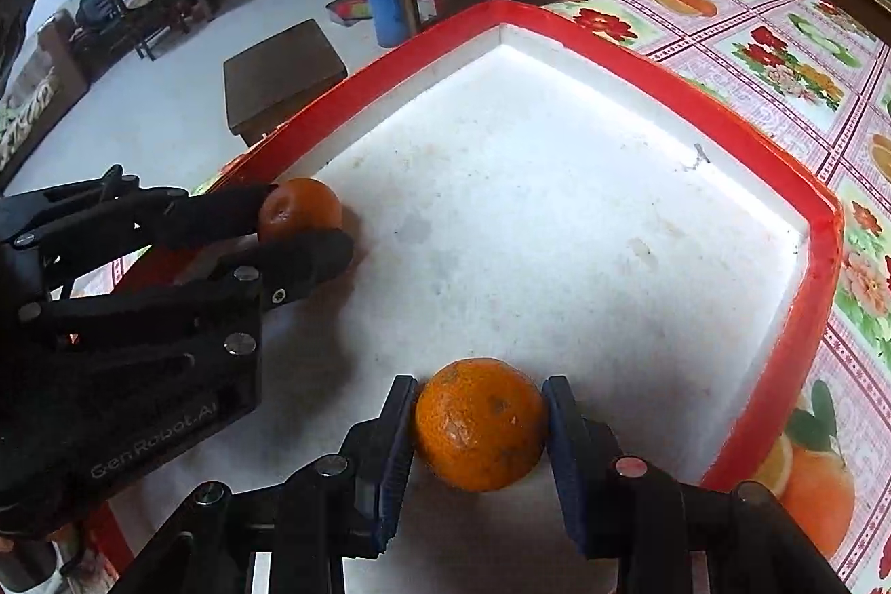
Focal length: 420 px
Query: Report the depth value at the paler orange.
[A] 13.6 centimetres
[B] 9.4 centimetres
[C] 19.7 centimetres
Result: B
Query: The paler orange — how wide is it in reality?
[A] 3.3 centimetres
[B] 1.6 centimetres
Result: A
